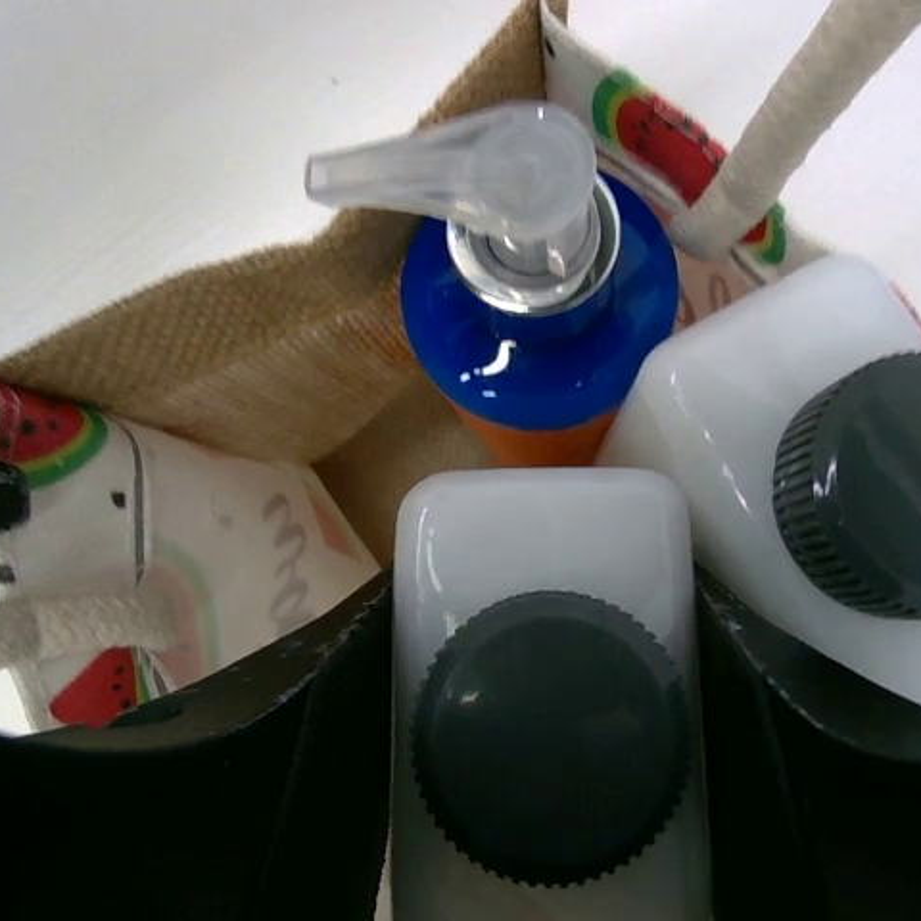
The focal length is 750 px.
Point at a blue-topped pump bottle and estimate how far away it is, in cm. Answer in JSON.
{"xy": [538, 286], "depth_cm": 11.7}
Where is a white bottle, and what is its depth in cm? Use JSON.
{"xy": [760, 407], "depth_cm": 10.9}
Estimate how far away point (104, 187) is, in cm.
29.0
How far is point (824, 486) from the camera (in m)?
0.094
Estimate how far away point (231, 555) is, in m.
0.175
